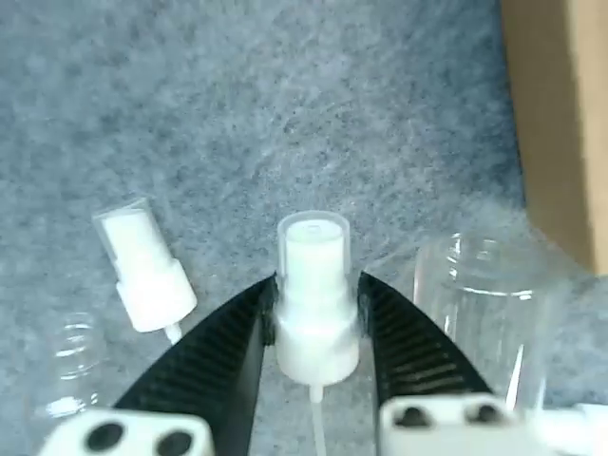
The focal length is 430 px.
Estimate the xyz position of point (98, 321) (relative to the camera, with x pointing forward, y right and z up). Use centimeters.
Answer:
(16.6, -7.9, -3.6)

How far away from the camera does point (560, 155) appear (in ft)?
0.342

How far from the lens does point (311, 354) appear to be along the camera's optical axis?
12.0cm

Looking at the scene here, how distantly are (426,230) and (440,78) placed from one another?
49 millimetres

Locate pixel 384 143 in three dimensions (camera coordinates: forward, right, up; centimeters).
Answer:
(13.4, 2.5, 2.6)

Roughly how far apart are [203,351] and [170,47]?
8.6 centimetres

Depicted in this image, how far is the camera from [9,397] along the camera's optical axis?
184 millimetres

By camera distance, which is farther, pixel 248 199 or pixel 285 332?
pixel 248 199

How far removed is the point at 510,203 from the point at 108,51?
133mm

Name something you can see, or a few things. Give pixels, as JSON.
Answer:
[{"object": "clear bottle", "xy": [484, 294]}]

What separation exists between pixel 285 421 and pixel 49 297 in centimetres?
10.6

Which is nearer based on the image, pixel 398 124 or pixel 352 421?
pixel 398 124

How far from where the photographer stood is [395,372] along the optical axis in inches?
3.48

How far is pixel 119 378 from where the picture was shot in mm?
177

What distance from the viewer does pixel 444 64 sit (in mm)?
124

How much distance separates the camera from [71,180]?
14.3 centimetres

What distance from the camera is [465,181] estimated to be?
0.453 ft
